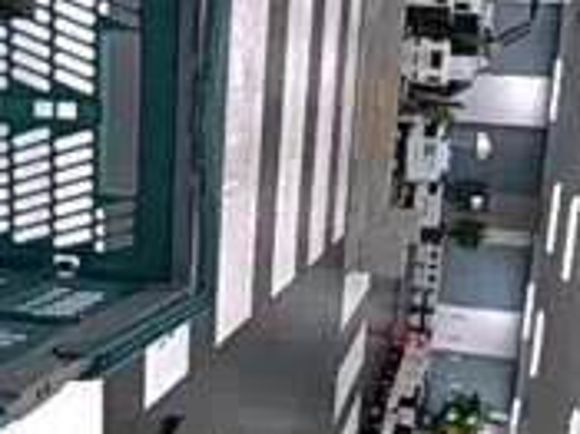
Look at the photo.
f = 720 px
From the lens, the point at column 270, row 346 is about 433.5 cm away.
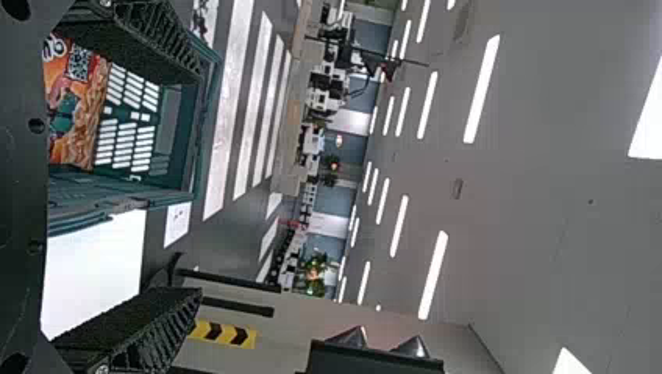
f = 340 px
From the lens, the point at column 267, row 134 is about 538.2 cm away.
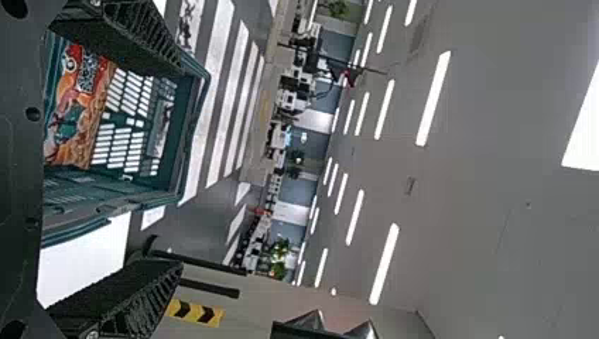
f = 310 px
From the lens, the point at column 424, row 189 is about 374.7 cm away.
